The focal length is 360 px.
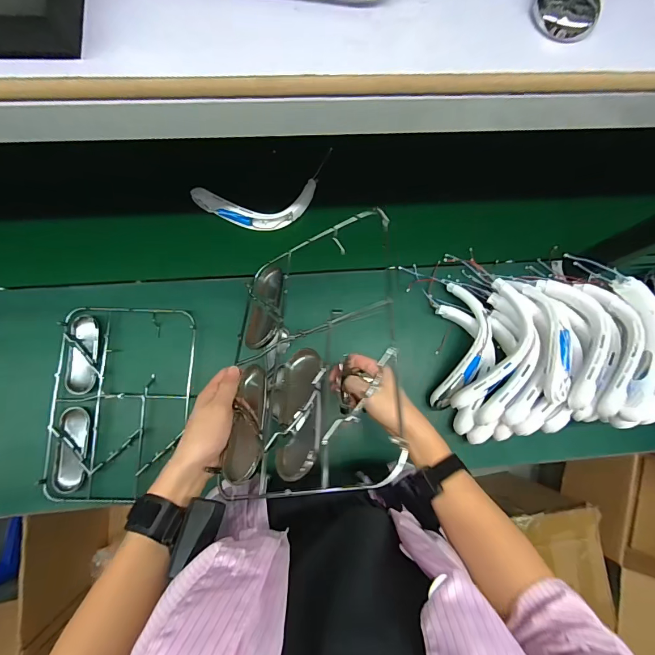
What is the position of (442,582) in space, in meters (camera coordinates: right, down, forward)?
(0.078, 0.173, 0.247)

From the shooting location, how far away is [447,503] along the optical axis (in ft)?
1.368

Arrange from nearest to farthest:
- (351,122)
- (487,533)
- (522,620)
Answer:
1. (522,620)
2. (487,533)
3. (351,122)

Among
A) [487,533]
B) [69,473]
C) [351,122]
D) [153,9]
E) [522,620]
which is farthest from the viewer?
[351,122]

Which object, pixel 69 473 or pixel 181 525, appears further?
pixel 69 473

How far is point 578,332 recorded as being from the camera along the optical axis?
655 mm

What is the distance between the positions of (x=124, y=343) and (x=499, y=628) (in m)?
0.673

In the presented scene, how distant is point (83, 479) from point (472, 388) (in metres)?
0.671

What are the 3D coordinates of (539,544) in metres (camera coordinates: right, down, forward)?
(0.607, 0.622, 1.046)

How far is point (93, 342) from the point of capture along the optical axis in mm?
652

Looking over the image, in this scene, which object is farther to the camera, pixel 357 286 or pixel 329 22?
pixel 357 286

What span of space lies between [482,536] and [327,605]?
9.02 inches

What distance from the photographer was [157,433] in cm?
67.7

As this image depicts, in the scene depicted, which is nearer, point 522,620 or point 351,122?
point 522,620

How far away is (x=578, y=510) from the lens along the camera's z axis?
3.458 ft

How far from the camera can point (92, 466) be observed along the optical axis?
618 millimetres

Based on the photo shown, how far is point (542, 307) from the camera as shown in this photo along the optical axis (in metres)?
0.641

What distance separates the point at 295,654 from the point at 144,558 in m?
0.222

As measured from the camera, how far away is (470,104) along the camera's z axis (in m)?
0.675

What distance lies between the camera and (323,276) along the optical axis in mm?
735

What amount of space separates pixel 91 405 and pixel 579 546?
4.297 feet

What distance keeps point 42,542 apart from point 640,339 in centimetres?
136.3

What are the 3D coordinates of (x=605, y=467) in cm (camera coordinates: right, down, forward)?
(90.7, 45.7, 118.7)
